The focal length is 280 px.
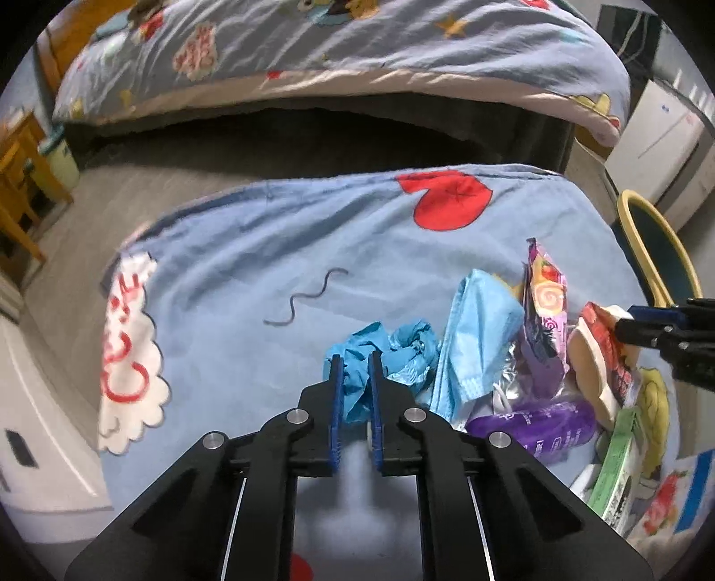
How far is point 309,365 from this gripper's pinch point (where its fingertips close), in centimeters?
3.6

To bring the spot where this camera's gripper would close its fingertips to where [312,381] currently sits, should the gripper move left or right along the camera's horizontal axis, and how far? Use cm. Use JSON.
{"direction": "left", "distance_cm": 2.5}

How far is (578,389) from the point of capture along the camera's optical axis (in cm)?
13.6

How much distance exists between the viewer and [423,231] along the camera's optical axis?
0.637ft

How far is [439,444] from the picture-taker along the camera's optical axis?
64mm

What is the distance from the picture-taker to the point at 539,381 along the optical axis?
0.136 metres

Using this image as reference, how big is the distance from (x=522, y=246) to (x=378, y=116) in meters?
0.398

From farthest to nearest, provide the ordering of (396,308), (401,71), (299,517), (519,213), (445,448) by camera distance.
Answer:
(401,71) > (519,213) > (396,308) > (299,517) > (445,448)

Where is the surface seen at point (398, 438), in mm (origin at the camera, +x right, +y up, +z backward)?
(12, -41, -71)

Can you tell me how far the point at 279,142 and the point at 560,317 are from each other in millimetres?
719

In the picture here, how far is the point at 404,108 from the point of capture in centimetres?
40.5

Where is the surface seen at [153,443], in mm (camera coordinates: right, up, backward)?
(-124, -90, -115)

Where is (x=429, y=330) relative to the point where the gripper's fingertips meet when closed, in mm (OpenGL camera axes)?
(38, 16, -12)

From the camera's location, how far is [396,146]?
62.6 centimetres

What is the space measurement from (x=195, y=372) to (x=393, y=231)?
162 mm

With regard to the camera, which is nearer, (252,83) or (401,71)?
(401,71)

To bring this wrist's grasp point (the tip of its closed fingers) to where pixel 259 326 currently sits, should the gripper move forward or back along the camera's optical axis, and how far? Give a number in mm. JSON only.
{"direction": "forward", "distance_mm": 29}

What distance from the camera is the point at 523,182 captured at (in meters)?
0.236

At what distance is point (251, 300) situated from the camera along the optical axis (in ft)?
0.545

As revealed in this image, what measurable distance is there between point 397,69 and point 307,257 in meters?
0.349

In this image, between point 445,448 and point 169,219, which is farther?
point 169,219

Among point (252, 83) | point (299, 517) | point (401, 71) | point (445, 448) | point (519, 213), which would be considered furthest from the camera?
point (252, 83)

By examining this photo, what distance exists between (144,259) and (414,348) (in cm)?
21.0

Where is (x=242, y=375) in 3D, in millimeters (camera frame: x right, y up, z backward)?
(-67, -46, -145)

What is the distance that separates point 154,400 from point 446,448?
0.165 m

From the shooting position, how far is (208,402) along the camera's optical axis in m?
0.134

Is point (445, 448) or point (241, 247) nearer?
point (445, 448)
